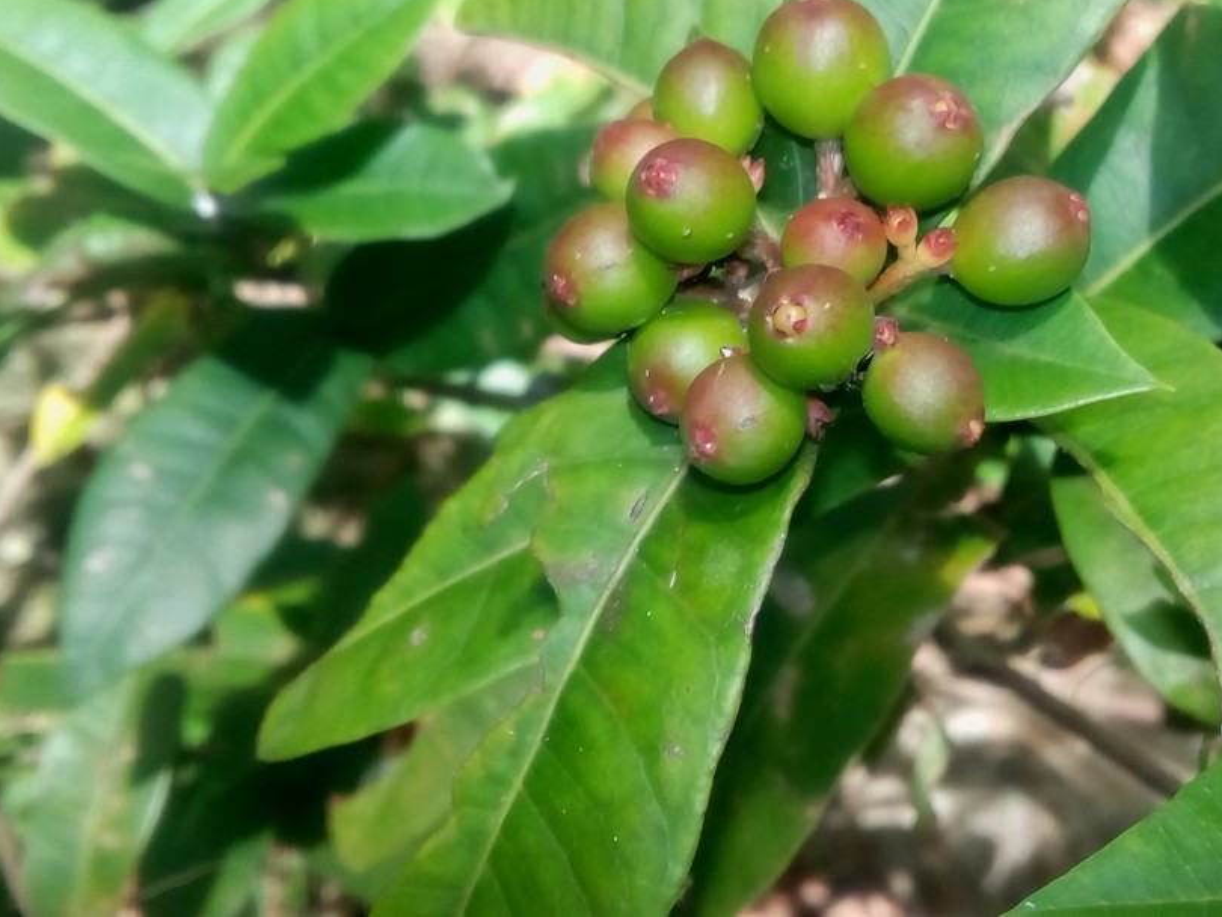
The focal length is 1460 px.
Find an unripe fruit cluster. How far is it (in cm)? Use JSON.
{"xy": [825, 261], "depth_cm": 8.9}
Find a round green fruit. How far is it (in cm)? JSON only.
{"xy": [816, 62], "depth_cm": 9.2}
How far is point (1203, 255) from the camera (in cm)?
11.4
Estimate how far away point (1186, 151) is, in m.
0.116
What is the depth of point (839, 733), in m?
0.125
